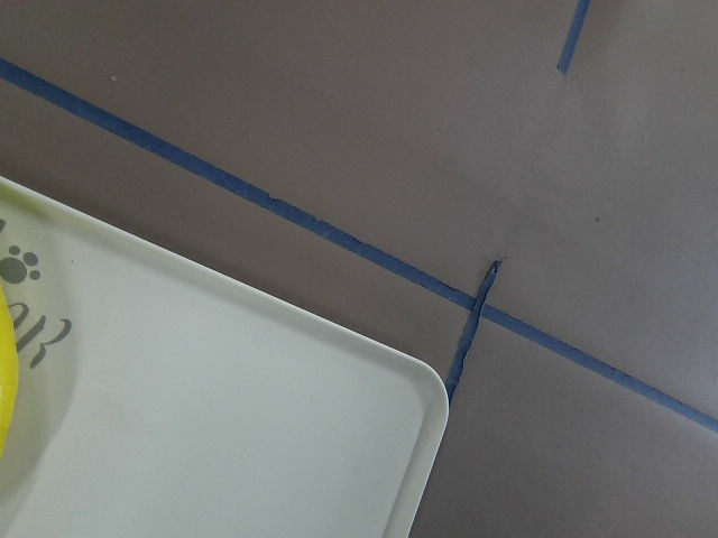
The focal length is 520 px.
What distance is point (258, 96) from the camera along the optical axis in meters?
0.327

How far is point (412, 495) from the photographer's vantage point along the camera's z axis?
34.3 centimetres

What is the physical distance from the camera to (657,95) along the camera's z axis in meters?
0.456

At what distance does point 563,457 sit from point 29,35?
1.462 feet

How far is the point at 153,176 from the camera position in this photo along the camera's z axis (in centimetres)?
30.2

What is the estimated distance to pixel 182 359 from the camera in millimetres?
301

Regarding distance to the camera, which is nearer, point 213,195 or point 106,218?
point 106,218

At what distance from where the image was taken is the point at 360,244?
346 mm

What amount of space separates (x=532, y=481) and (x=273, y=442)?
7.85 inches

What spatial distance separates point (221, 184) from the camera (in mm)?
316

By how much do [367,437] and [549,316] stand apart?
0.169 m

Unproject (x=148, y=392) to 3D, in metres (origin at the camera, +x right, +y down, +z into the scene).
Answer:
(-0.119, 0.068, 0.293)

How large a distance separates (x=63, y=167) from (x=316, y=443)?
21.7 cm

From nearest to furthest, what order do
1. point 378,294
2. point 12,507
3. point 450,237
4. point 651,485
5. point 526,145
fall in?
point 12,507
point 378,294
point 450,237
point 526,145
point 651,485

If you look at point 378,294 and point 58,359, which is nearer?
point 58,359

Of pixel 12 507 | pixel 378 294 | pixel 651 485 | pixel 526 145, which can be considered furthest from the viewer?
pixel 651 485

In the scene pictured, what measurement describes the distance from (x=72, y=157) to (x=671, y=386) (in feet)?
1.567

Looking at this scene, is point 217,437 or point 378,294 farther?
point 378,294

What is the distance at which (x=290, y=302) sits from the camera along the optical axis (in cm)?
32.6

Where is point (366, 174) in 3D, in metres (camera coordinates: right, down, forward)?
(0.004, -0.066, 0.351)

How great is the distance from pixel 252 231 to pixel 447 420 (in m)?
0.180

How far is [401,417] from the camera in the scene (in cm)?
34.7

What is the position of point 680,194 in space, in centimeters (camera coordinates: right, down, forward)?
(28.3, -6.8, 45.9)
